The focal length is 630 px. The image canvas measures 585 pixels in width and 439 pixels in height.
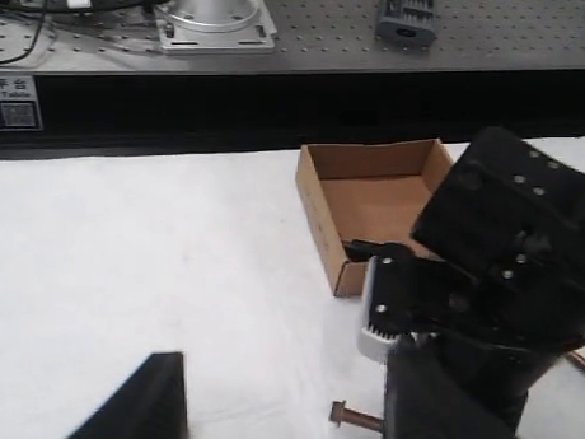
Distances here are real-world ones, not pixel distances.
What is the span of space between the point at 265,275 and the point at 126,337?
5.24 inches

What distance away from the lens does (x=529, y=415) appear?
0.50 metres

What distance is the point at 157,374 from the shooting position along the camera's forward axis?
10.3 centimetres

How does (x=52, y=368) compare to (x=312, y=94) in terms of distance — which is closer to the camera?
(x=52, y=368)

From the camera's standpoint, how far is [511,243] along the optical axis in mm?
333

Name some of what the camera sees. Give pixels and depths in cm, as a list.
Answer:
- cardboard box [318,220]: 58.2 cm
- bolt [354,418]: 46.8 cm

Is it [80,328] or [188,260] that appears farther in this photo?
[188,260]

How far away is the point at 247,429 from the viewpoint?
0.46 meters

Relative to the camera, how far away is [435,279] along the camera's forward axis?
14.44 inches

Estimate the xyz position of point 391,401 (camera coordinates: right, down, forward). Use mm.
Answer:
(17, 32, 112)

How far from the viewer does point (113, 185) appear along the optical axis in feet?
2.01

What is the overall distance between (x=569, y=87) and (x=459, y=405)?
0.80 meters

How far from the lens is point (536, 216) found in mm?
320

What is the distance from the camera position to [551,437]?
19.44 inches

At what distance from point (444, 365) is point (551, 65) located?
540 mm

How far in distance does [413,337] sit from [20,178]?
426mm

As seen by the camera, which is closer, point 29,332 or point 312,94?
point 29,332

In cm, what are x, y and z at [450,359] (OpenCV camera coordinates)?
(9.0, 7.9, 35.8)
